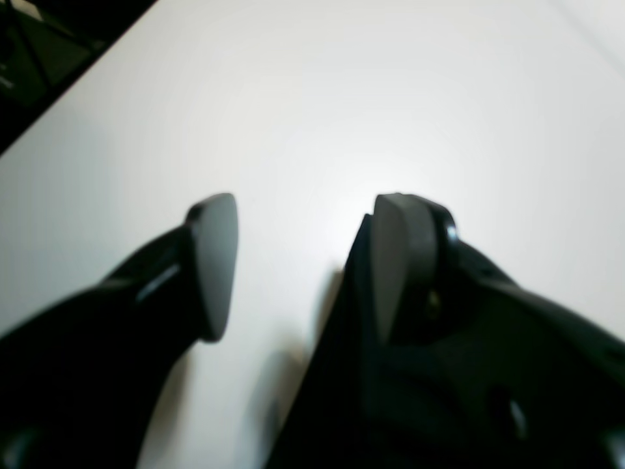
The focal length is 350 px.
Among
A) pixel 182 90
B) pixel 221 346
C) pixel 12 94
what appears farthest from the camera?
pixel 12 94

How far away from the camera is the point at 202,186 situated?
22.3 cm

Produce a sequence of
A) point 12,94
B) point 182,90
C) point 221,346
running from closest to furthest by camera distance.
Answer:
point 221,346
point 182,90
point 12,94

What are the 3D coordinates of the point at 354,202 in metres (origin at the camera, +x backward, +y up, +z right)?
(-0.222, 0.020, 0.026)

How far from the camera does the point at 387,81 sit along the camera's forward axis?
0.27 metres

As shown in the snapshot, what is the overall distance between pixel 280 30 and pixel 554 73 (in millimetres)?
216

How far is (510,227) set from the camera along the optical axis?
218 mm

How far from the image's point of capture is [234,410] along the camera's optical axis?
17.0cm

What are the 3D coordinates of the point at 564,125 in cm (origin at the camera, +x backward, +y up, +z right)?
(-25.4, 7.8, 18.1)

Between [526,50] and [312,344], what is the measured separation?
0.28 meters

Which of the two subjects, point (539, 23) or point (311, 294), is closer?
point (311, 294)

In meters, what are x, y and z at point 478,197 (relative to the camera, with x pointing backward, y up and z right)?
(-0.226, 0.023, 0.106)

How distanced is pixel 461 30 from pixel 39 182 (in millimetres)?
329

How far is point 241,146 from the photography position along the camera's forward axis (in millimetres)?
236

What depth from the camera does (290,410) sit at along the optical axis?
0.17 meters

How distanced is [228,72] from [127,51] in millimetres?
81

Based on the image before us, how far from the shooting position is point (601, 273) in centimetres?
20.8

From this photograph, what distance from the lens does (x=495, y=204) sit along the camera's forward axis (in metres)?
0.23

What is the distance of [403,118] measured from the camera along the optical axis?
0.25 m

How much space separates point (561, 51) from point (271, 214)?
0.27 metres

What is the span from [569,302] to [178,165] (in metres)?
0.25

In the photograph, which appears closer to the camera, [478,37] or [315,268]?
[315,268]
